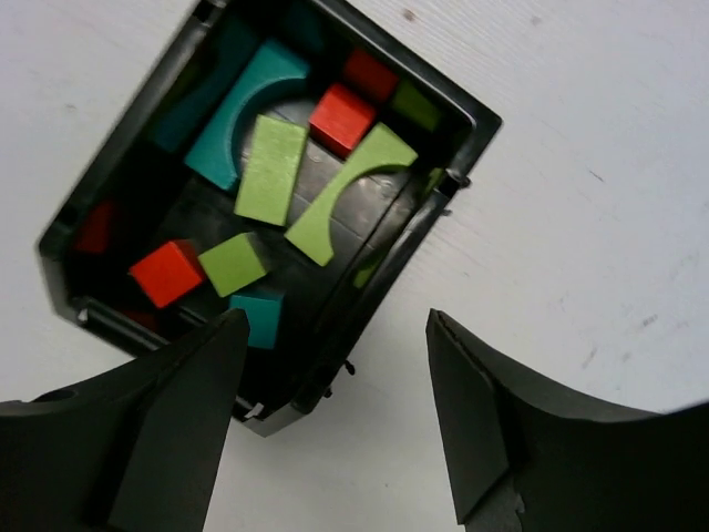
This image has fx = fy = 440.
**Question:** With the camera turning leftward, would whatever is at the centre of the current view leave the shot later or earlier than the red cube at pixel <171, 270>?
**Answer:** Earlier.

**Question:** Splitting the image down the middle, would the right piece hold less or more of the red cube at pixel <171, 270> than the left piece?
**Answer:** Less.

